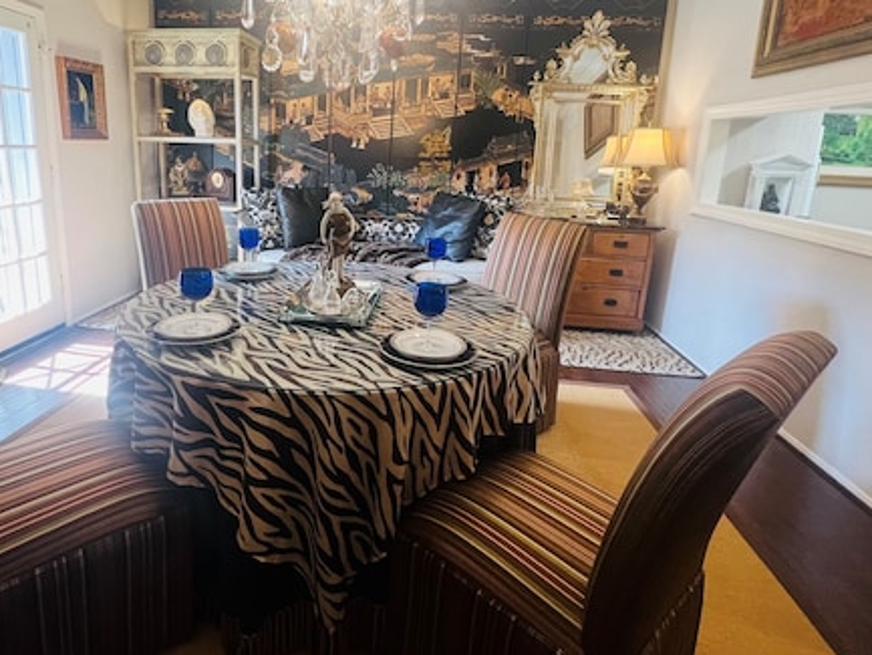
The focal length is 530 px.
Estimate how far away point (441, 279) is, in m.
2.047
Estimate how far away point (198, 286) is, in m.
1.642
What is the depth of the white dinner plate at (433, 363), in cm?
128.1
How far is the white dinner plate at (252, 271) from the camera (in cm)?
204.1
